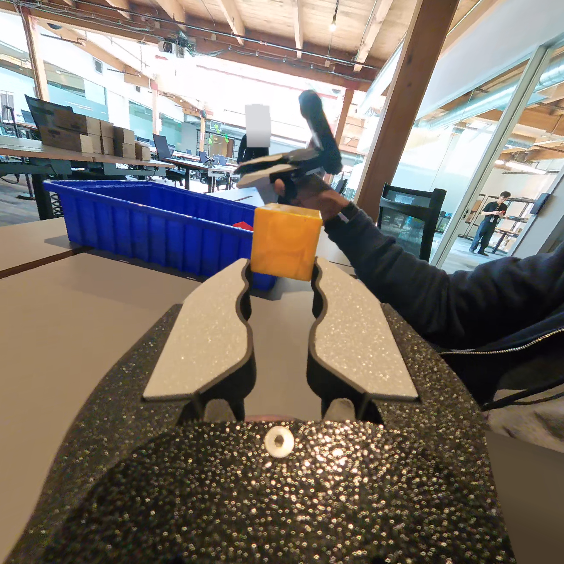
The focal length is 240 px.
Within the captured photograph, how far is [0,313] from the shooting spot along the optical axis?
0.825 feet

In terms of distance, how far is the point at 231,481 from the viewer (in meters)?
0.044

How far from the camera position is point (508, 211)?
4.360m

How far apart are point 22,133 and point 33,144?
9.650 feet

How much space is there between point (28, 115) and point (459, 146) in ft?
22.455

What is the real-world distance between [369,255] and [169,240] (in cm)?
35.2

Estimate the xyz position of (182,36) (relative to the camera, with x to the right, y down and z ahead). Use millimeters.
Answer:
(-1863, -4585, 4421)

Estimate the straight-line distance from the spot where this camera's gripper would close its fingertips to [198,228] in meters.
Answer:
0.289

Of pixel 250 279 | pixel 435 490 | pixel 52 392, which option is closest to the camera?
pixel 435 490

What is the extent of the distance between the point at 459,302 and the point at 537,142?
5804 mm

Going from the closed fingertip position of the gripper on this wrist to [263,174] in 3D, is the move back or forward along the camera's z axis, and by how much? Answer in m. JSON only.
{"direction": "forward", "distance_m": 0.217}

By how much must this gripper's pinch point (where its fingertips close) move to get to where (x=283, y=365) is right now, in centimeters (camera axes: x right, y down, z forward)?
(0.2, 10.7, 12.7)

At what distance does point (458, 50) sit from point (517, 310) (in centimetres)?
478.1

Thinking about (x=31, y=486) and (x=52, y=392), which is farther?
(x=52, y=392)

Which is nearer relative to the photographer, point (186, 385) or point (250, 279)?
point (186, 385)

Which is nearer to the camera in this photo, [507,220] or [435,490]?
[435,490]

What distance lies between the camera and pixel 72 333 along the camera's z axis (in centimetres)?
24.9

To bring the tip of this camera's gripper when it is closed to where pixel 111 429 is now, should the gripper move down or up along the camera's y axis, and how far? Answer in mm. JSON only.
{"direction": "down", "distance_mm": 45}

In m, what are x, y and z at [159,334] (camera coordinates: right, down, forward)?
(-0.040, 0.017, 0.078)

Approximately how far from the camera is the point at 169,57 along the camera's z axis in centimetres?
474.9

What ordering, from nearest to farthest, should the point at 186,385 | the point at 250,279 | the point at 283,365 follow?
the point at 186,385 → the point at 250,279 → the point at 283,365

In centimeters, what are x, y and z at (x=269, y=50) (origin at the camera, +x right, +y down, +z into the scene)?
(-25.7, -477.9, 487.6)

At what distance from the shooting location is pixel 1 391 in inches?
7.20

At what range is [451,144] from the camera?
3160mm

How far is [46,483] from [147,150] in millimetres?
3134

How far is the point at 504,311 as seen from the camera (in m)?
0.358

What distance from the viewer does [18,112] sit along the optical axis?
4269 mm
